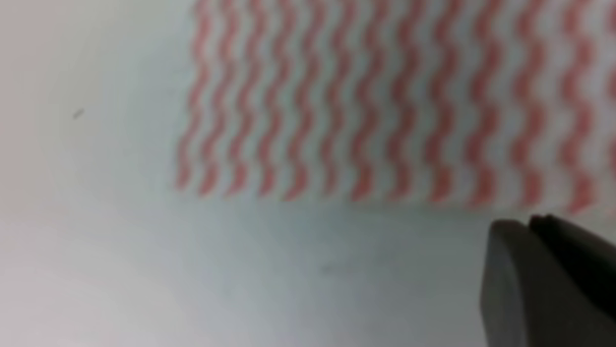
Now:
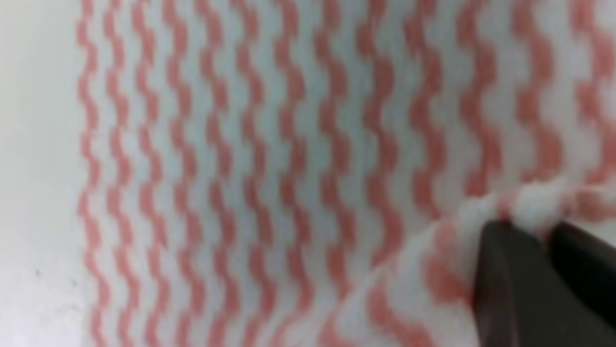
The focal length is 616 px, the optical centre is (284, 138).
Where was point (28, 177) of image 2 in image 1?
out of view
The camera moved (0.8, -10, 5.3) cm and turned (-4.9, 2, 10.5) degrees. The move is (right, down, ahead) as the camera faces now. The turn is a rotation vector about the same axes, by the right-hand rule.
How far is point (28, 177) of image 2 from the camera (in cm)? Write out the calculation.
Same point in image 1: out of view, so can't triangulate
Depth: about 24.5 cm
